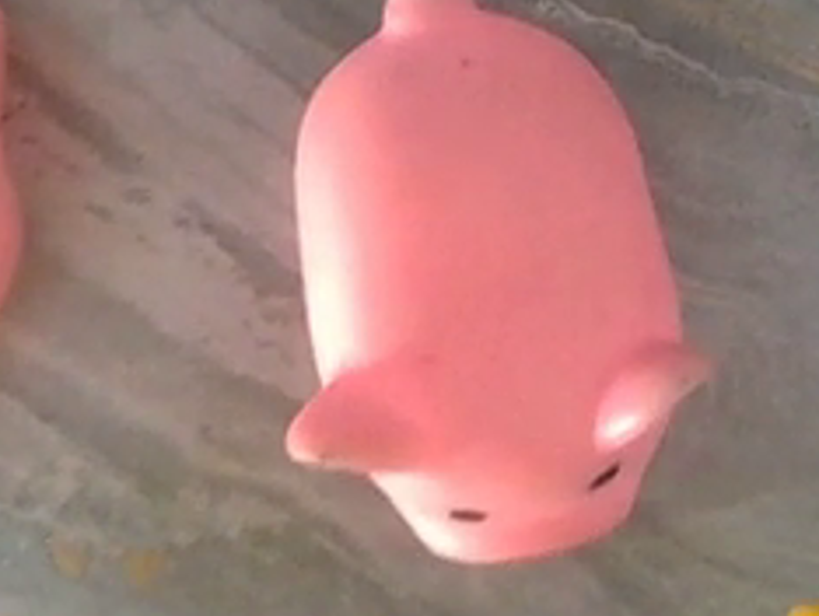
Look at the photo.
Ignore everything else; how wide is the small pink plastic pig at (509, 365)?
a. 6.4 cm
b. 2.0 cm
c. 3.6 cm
c

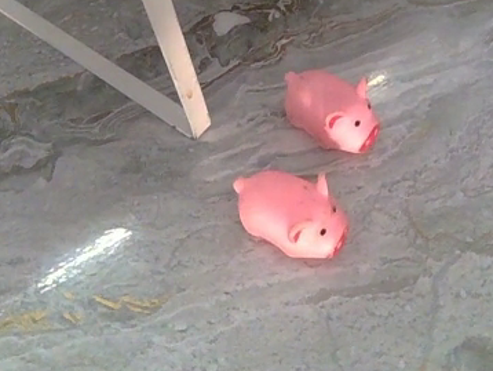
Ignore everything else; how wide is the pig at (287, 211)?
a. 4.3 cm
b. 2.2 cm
a

